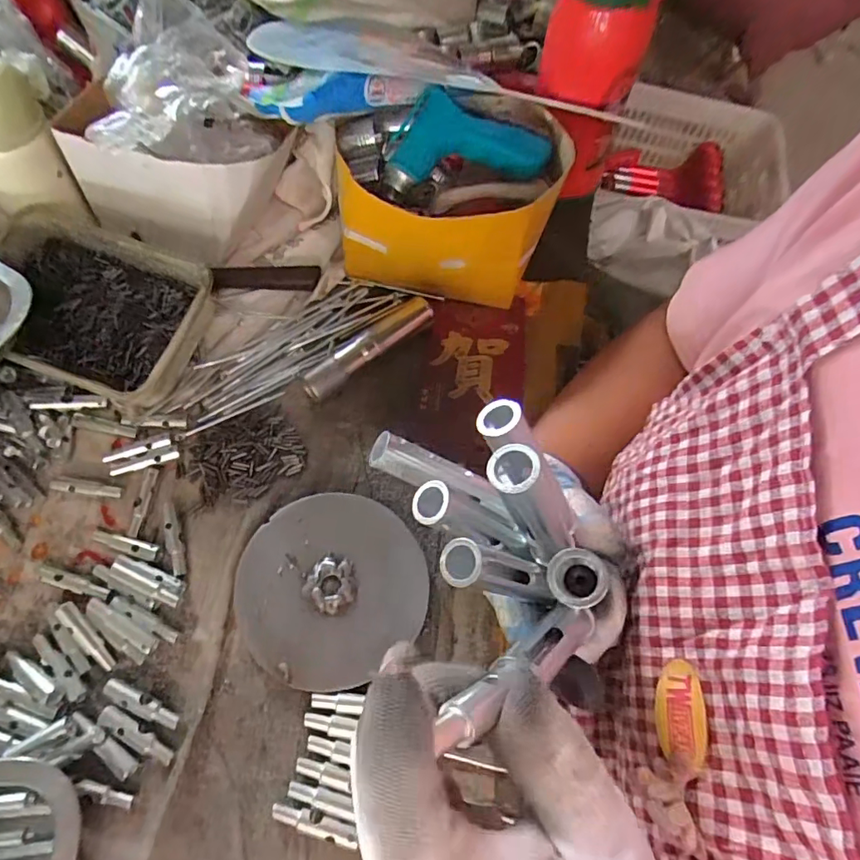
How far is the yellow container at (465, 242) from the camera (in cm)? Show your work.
Edges: (335, 162), (575, 162)
Actual size ≈ 20.0 cm
Apparent size = 575 − 335 = 240 px
Focal length ≈ 520 px
Depth = focal length × actual size / apparent size = 520 × 20.0 / 240 = 43.3 cm
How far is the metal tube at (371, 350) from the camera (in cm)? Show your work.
Edges: (304, 392), (428, 302)
Actual size ≈ 12.4 cm
Apparent size = √((428 − 304)² + (392 − 302)²) = 153 px
Depth = focal length × actual size / apparent size = 520 × 12.4 / 153 = 42.1 cm
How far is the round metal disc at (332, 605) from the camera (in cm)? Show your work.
Edges: (331, 493), (331, 691)
Actual size ≈ 13.4 cm
Apparent size = 691 − 493 = 198 px
Depth = focal length × actual size / apparent size = 520 × 13.4 / 198 = 35.2 cm
